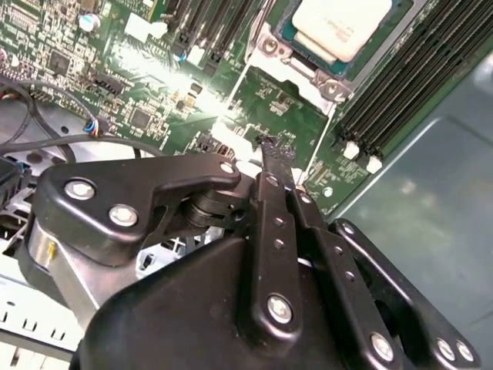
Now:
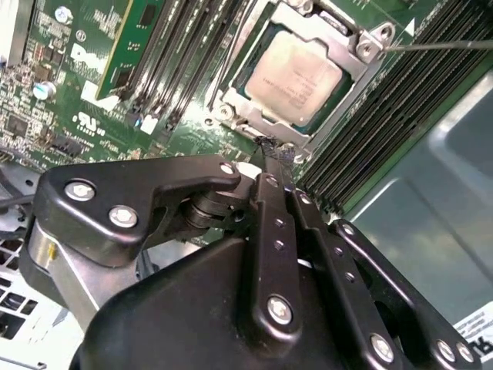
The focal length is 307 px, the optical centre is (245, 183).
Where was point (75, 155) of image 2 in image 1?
[116, 93]
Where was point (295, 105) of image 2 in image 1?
[341, 38]
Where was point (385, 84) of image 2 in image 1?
[433, 16]
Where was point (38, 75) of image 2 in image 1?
[84, 7]
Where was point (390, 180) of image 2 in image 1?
[432, 121]
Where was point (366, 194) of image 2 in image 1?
[405, 138]
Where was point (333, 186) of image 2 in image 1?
[373, 129]
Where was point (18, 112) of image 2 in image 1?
[60, 48]
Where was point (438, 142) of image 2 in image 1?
[485, 77]
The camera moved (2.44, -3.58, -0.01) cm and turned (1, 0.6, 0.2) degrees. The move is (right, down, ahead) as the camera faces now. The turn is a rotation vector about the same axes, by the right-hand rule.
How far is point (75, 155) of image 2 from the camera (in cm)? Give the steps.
Same point in image 1: (116, 93)
Lens distortion: small
With the camera's turn undone = (116, 93) rotated by (-1, -0.6, -0.2) degrees = (113, 99)
Shift in y = 99 − 155 = -56 px
Pixels from centre = 99 − 183 = -84 px
Depth = (focal length × move down − pixels from centre × move ahead) ÷ shift = (307 × (-3.58) − (-84) × (-0.01)) ÷ (-56) = (-1099.06 − 0.84) ÷ (-56) = -1099.9 ÷ (-56) = 19.6 cm
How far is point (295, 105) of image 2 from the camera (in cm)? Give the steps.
Same point in image 1: (341, 38)
Lens distortion: small
With the camera's turn undone = (341, 38) rotated by (-1, -0.6, -0.2) degrees = (336, 45)
Shift in y = 45 − 105 = -60 px
Pixels from centre = 45 − 183 = -138 px
Depth = (focal length × move down − pixels from centre × move ahead) ÷ shift = (307 × (-3.58) − (-138) × (-0.01)) ÷ (-60) = (-1099.06 − 1.38) ÷ (-60) = -1100.44 ÷ (-60) = 18.3 cm
